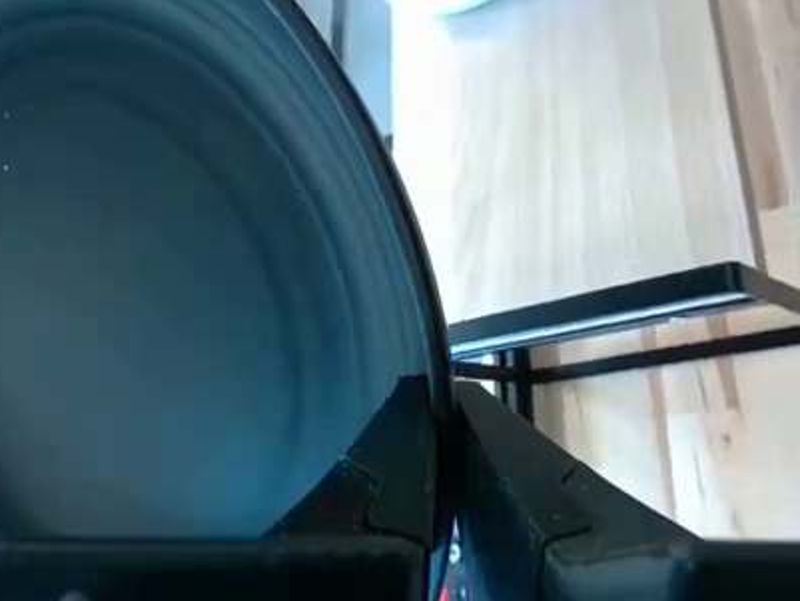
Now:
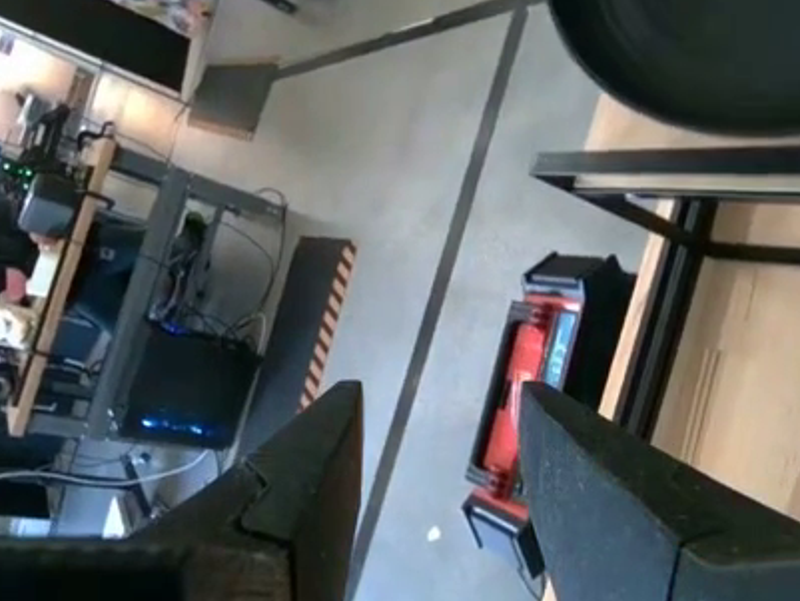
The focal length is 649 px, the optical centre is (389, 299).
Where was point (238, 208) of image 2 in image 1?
hidden
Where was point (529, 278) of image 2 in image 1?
hidden
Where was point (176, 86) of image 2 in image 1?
hidden
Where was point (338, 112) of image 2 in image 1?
hidden
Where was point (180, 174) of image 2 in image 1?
hidden
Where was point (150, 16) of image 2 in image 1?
out of view
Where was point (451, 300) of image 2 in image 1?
hidden
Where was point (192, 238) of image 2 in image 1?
hidden
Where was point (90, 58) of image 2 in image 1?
out of view
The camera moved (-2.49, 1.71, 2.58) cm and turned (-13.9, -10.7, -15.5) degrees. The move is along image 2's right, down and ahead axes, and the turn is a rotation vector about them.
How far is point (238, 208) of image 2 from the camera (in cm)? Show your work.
Match in image 1: hidden, so can't triangulate
Depth ≈ 316.5 cm
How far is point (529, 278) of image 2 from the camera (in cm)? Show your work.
Match in image 1: hidden, so can't triangulate
Depth ≈ 116.8 cm
